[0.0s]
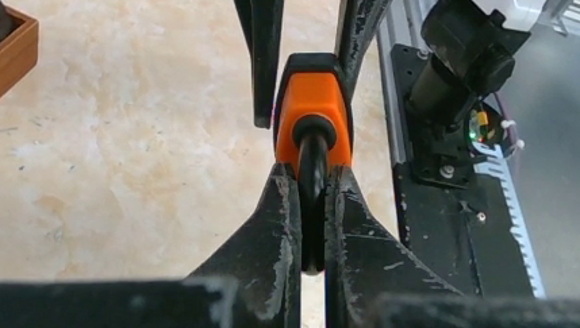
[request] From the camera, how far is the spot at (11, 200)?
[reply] 42 cm
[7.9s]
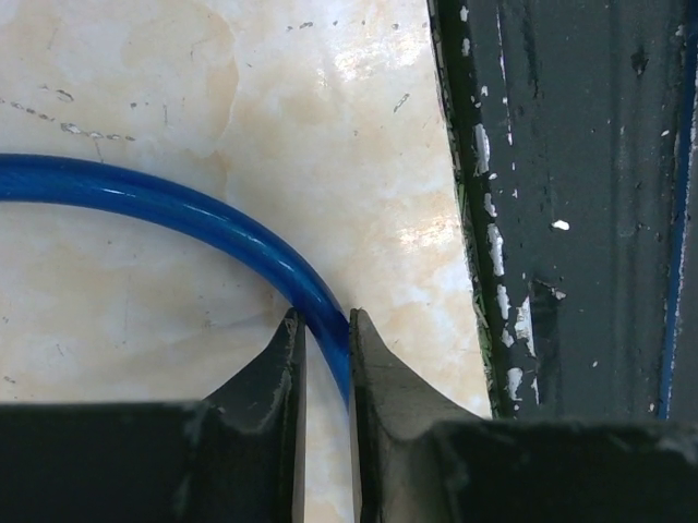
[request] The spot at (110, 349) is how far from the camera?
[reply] 14 cm
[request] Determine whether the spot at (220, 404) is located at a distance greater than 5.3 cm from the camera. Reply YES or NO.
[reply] YES
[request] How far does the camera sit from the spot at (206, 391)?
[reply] 16 cm
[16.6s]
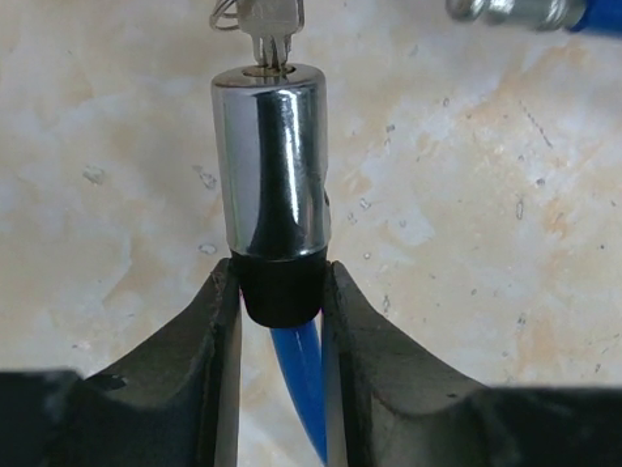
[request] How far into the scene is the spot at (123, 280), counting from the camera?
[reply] 20 cm
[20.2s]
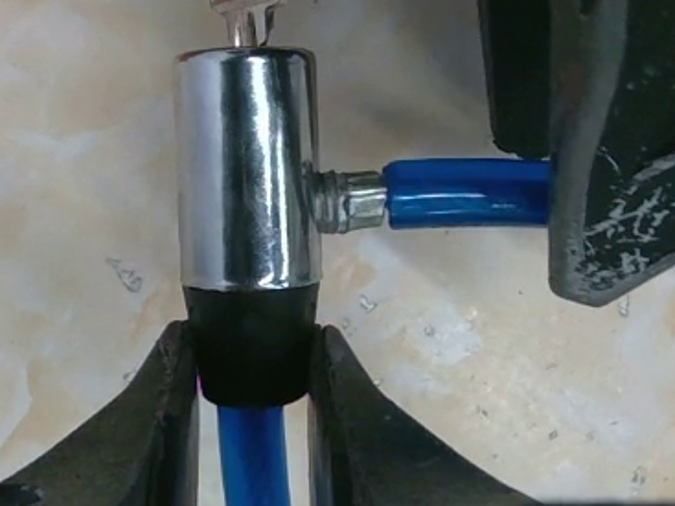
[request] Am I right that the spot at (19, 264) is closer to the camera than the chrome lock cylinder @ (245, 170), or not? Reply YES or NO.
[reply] NO
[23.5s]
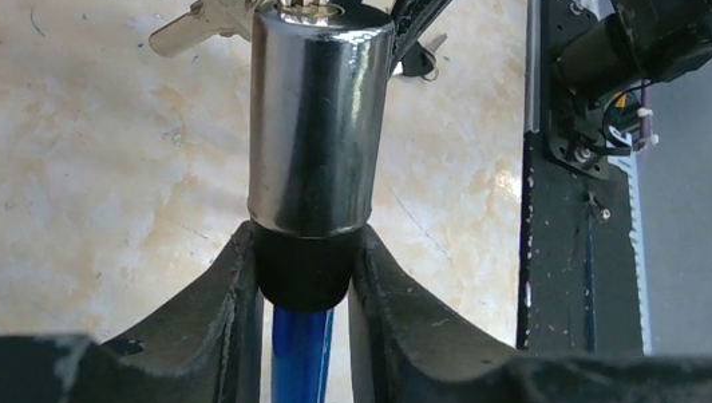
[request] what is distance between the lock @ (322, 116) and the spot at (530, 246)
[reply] 39 cm
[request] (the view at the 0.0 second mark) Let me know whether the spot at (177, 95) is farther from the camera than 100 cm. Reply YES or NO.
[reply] NO
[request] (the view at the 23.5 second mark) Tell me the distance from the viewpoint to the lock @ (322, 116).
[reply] 9 cm
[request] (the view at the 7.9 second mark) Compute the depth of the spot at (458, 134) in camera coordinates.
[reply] 13 cm
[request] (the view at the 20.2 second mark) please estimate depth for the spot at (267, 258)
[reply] 13 cm
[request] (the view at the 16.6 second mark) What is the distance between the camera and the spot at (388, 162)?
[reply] 20 cm
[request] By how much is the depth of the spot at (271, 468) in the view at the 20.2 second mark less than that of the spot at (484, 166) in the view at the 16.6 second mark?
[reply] 7 cm
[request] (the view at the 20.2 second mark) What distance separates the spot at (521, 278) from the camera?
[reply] 19 cm
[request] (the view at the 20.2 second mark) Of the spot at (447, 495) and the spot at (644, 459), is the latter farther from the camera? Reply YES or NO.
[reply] YES
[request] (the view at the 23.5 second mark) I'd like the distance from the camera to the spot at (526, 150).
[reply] 49 cm
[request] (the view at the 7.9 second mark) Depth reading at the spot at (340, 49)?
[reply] 12 cm
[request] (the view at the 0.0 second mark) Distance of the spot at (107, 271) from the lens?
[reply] 41 cm
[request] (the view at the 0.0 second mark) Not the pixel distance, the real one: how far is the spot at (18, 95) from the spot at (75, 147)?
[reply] 7 cm
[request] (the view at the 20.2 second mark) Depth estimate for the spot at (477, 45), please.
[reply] 18 cm
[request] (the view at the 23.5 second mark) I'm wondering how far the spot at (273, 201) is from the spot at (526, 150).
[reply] 42 cm
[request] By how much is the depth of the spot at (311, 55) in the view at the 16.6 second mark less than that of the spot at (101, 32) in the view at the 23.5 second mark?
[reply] 13 cm
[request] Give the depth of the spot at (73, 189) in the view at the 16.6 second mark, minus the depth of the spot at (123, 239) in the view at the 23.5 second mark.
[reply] -11 cm
